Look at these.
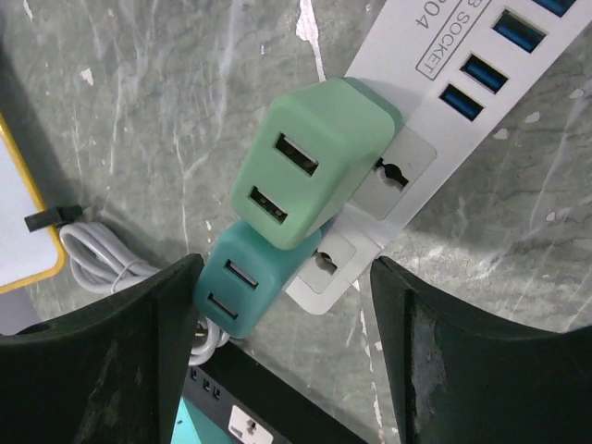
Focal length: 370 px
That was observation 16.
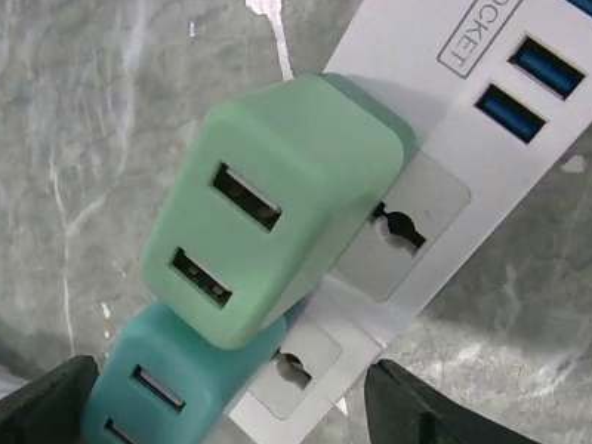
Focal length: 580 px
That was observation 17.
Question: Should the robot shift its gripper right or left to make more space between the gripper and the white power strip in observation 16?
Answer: left

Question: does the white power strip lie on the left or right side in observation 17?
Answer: right

